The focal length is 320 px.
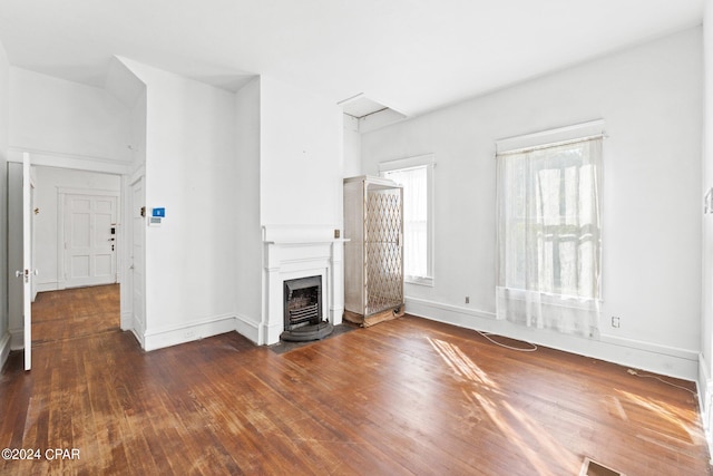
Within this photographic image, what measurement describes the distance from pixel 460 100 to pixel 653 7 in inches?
80.9

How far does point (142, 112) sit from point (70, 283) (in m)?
5.69

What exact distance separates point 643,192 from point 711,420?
197cm

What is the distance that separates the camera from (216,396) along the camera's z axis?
8.54 ft

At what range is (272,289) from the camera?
3.78m

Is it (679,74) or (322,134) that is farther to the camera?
(322,134)

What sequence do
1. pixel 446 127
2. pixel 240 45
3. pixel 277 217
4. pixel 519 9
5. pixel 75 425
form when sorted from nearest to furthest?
1. pixel 75 425
2. pixel 519 9
3. pixel 240 45
4. pixel 277 217
5. pixel 446 127

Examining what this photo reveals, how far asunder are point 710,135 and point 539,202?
1442 mm

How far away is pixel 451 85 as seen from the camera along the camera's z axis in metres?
3.96

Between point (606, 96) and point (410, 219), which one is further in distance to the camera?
point (410, 219)

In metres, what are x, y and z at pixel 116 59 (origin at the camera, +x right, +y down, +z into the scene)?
(-2.46, -1.83, 3.32)

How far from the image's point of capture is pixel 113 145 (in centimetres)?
407

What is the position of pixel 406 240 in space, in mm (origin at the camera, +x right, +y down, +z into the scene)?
(795, 36, 5188)

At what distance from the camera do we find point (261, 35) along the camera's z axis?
297cm

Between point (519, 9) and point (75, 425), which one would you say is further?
point (519, 9)

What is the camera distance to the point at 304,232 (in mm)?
4137

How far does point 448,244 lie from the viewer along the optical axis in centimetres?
462

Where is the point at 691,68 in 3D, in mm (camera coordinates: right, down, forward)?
(2915, -1475, 2818)

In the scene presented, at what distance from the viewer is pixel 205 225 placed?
3.99 m

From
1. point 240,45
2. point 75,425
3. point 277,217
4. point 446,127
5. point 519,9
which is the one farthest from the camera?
point 446,127

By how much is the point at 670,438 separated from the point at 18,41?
6.13 m

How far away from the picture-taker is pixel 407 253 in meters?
5.19

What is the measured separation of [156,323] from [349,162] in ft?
12.1
